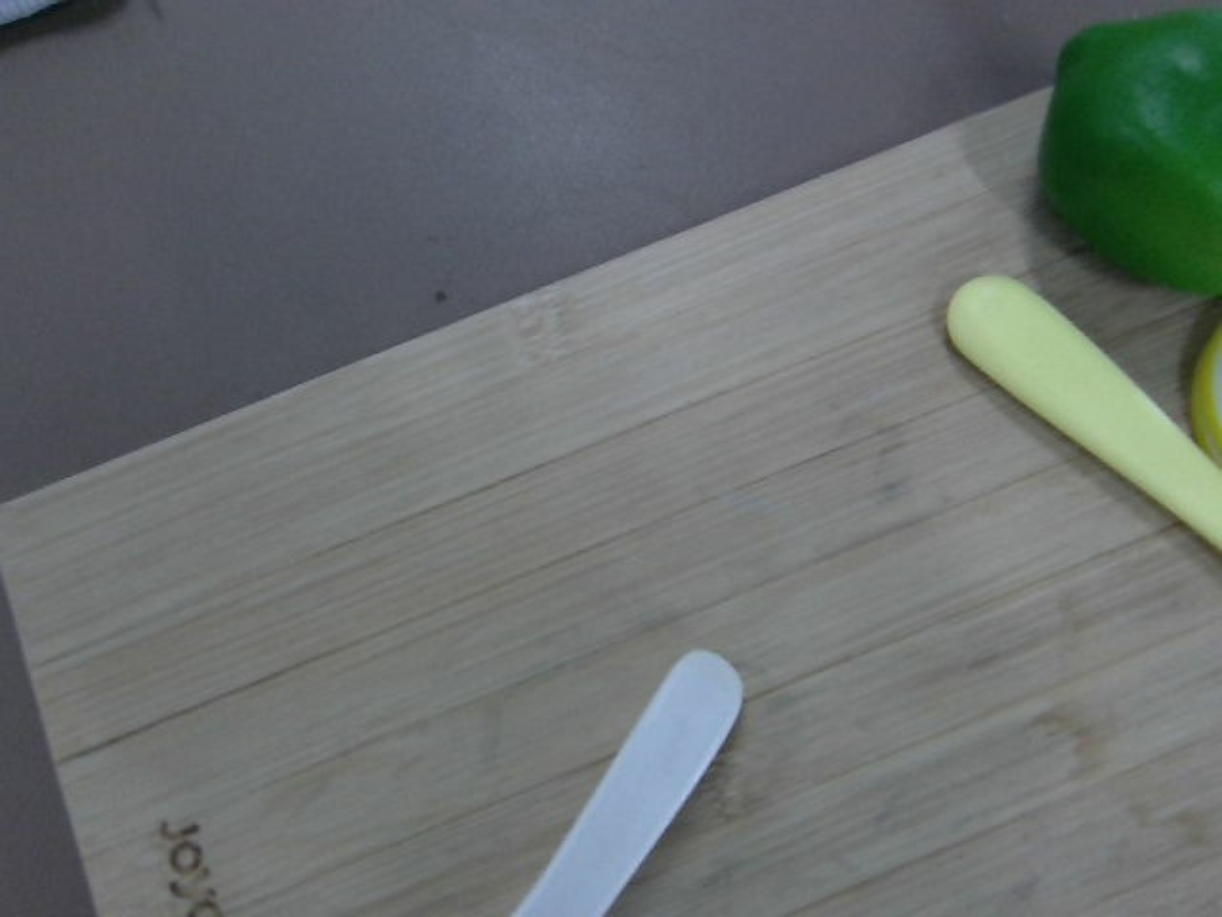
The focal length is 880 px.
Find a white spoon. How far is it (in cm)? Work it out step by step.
Pixel: (680, 730)
Opposite edges: (603, 777), (670, 820)
Span in the image = √((670 − 603)² + (820 − 777)²) = 80 px
Actual span ≈ 1.7 cm
Depth = focal length × actual span / span in the image = 880 × 1.7 / 80 = 18.7 cm
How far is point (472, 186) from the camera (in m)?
0.241
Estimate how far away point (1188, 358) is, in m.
0.208
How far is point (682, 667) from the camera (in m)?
0.196
